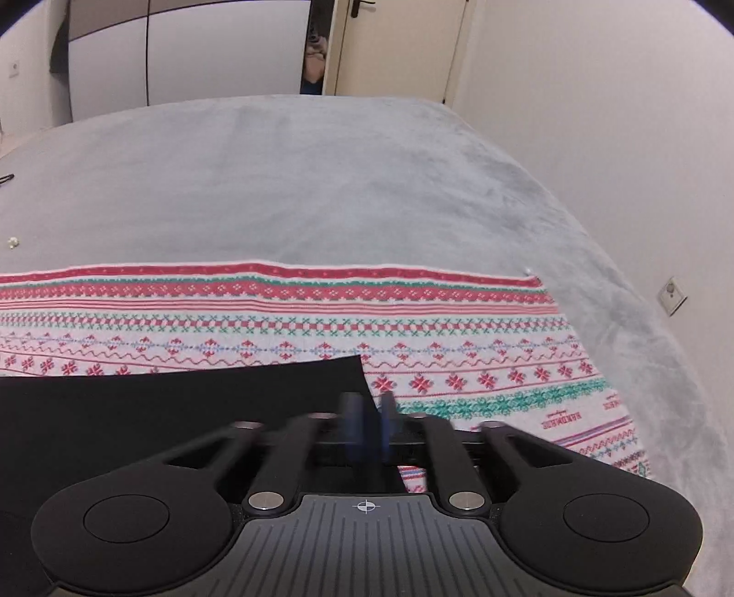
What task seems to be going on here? The gripper seems to be handling or arranging cloth on a flat surface.
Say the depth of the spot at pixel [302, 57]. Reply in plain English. From the viewpoint of this photo, the spot at pixel [302, 57] is 131.8 cm away.
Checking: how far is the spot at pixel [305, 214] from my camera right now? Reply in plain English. By my estimate, the spot at pixel [305, 214] is 38.3 cm from the camera.
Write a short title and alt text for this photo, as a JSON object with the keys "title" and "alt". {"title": "Gripper over layered cloths", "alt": "A black gripper in front of a black sheet and a red, white and green patterned cloth on a grey mottled surface, with a pale door in the background."}
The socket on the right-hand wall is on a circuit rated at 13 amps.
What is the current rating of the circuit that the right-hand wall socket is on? The circuit is rated at 13 amps.
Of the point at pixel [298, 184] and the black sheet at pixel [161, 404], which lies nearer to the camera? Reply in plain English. Of the point at pixel [298, 184] and the black sheet at pixel [161, 404], the one in front from the camera's view is the black sheet.
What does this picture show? A gripper faces a grey mottled surface on which a black sheet lies over a cloth with red, green and white patterned bands, in a room with pale walls and a door.
